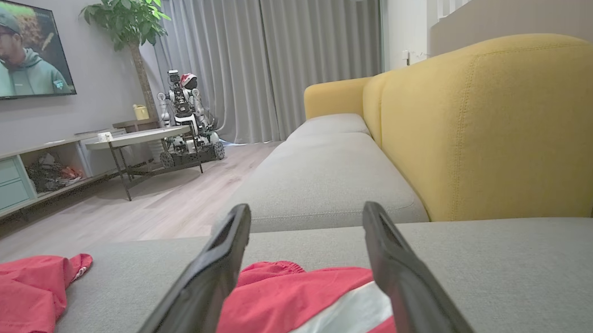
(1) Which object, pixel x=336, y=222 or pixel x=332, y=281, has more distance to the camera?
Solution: Pixel x=336, y=222
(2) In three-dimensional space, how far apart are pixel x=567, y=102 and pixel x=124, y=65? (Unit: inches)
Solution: 135.1 inches
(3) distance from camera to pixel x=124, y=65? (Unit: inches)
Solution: 113.6 inches
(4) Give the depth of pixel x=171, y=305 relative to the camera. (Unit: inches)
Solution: 2.6 inches
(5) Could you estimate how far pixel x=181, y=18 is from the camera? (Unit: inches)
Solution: 128.8 inches
